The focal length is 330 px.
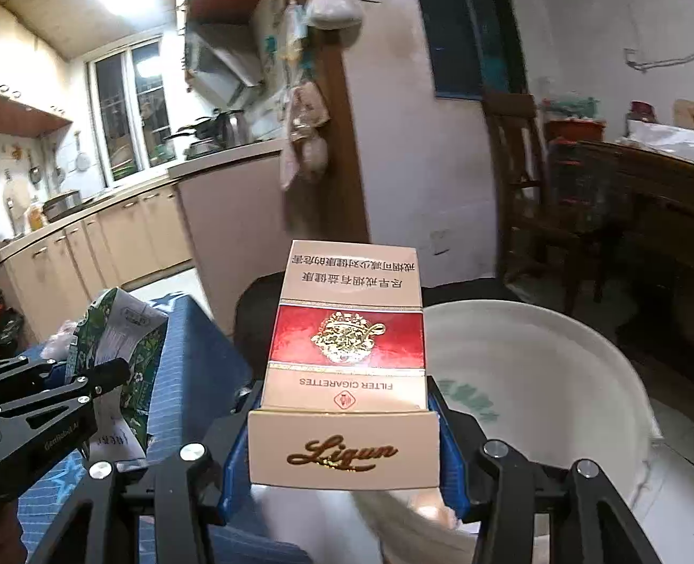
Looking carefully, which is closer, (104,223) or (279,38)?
(279,38)

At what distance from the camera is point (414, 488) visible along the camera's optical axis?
0.078 metres

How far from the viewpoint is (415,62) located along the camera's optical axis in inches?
37.45

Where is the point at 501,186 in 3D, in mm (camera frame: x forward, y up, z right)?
(1244, 416, 655)

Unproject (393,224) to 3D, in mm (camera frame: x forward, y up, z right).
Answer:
(1119, 202, 161)

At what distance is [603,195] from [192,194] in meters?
1.720

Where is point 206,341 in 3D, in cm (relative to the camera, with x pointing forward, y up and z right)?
(56.2, -10.8, -26.2)

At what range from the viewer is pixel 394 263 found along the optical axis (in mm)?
134

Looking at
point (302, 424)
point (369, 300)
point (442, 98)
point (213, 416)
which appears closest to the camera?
point (302, 424)

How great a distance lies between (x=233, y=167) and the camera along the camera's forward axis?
1.074 meters

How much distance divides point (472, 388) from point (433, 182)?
947mm

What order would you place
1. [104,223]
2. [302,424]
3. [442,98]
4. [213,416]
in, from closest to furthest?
1. [302,424]
2. [213,416]
3. [442,98]
4. [104,223]

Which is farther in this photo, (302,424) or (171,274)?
(171,274)

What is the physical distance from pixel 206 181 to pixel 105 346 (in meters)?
1.037

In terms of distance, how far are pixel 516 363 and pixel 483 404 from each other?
0.257ft

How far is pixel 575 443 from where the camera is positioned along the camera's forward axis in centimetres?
24.5

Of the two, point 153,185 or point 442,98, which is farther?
point 153,185

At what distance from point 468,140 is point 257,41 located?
1.296m

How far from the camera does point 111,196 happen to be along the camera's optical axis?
2.124m

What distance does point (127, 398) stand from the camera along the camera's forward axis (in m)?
0.174

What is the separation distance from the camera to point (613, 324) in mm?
1002

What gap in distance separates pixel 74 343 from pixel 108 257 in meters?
2.648

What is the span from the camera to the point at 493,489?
0.200 ft
